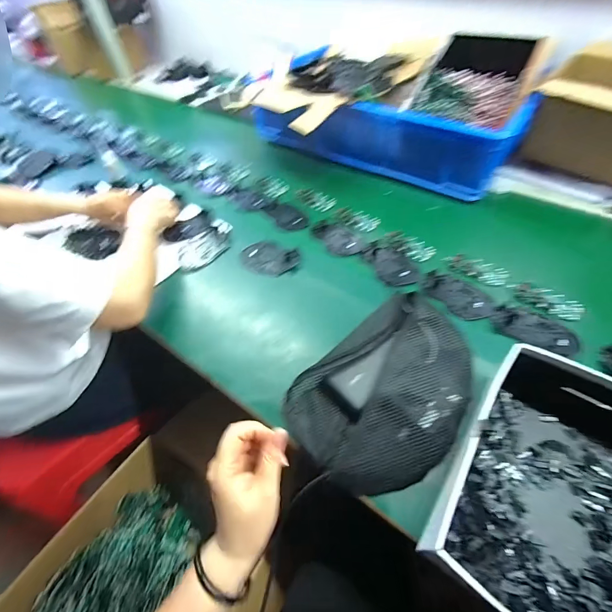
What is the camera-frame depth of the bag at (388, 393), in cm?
42.1
